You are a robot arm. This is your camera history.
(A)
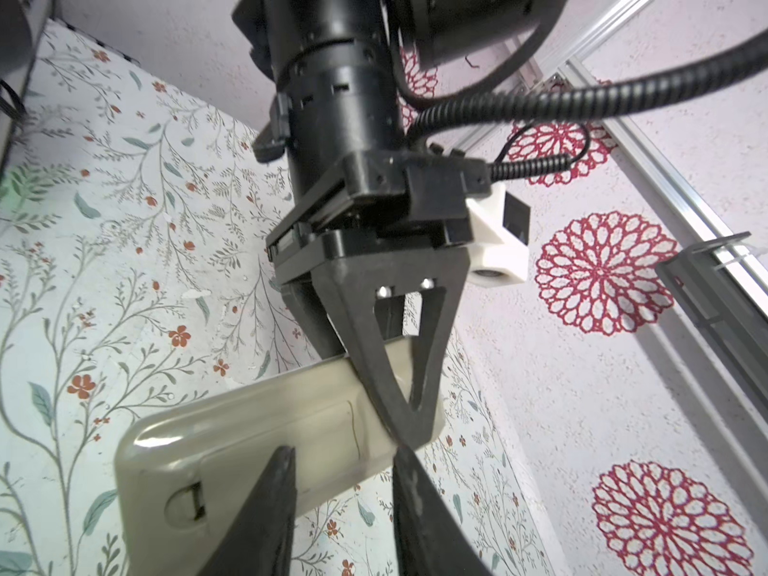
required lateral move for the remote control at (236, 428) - left
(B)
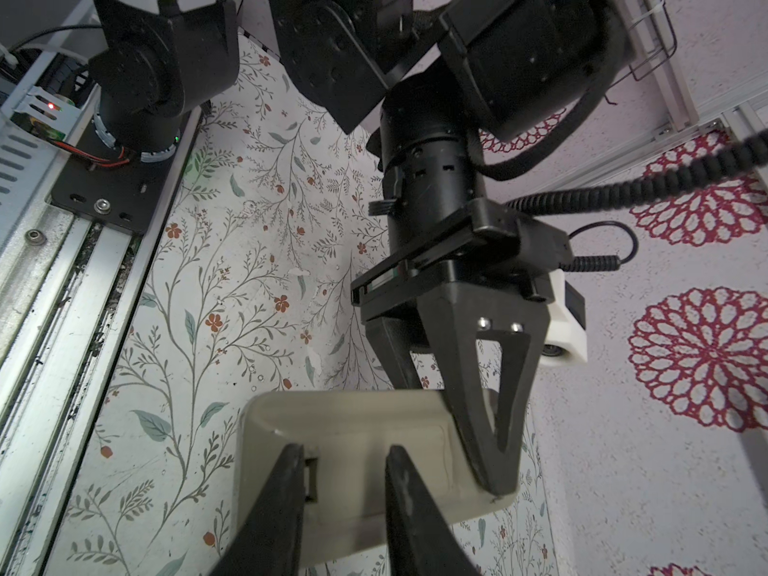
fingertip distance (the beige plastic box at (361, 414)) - 2.3 centimetres
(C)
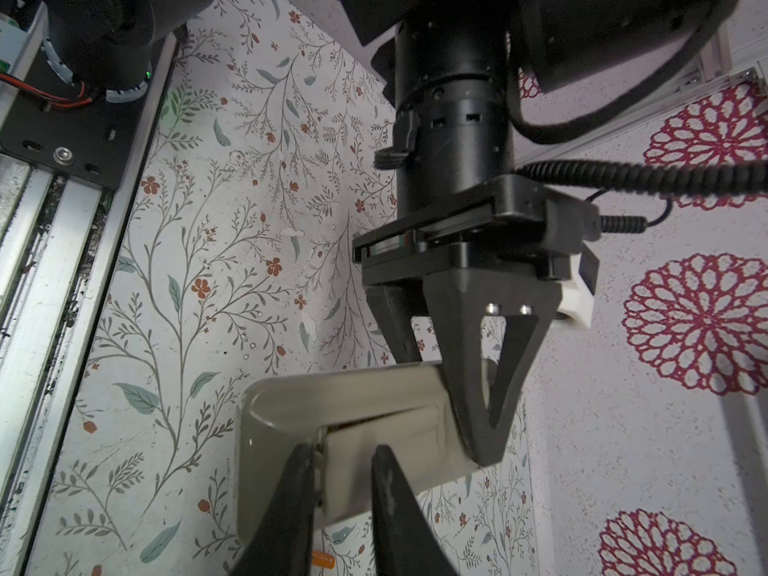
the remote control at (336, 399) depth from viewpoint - 11.0 centimetres
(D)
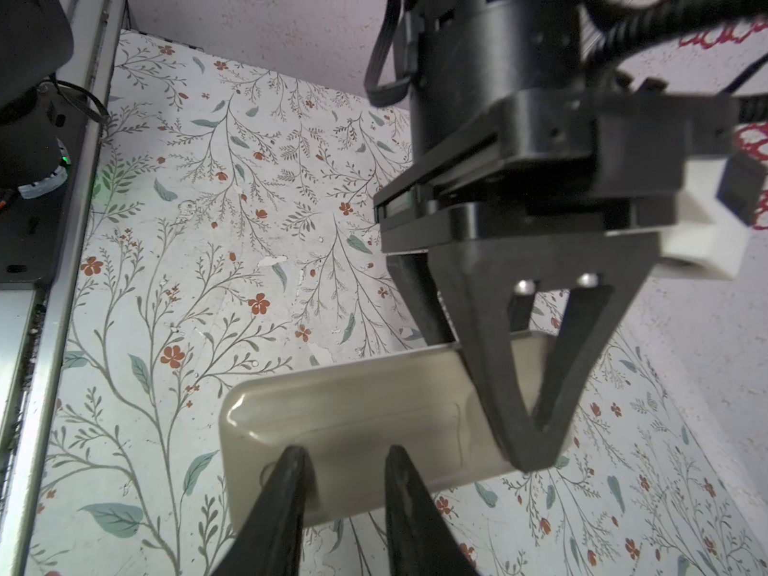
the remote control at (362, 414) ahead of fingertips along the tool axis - 1.2 centimetres
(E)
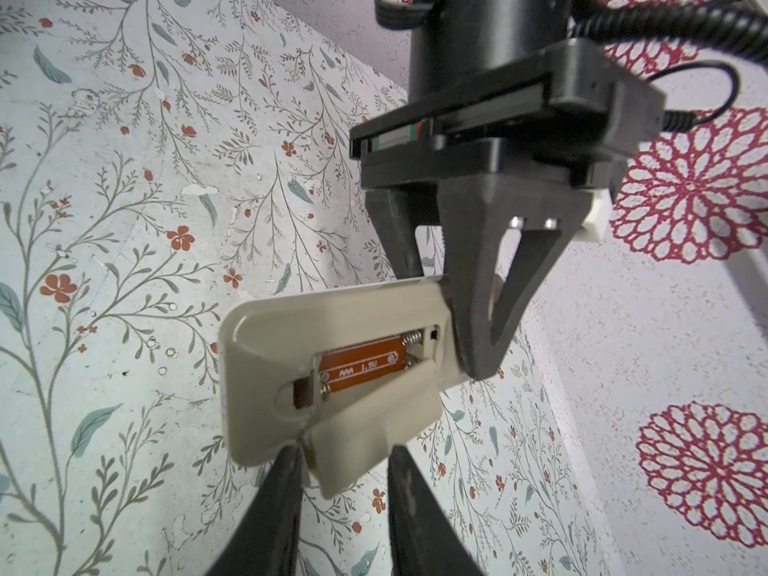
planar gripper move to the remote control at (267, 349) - left by 2.0 centimetres / up by 3.1 centimetres
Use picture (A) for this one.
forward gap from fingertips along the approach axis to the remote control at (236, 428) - 1.4 centimetres
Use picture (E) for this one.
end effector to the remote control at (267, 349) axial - 1.0 centimetres
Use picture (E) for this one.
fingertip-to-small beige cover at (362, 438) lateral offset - right by 0.7 centimetres
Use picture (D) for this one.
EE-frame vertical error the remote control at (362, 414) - up by 0.6 centimetres
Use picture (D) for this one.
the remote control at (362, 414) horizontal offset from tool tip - right by 0.7 centimetres
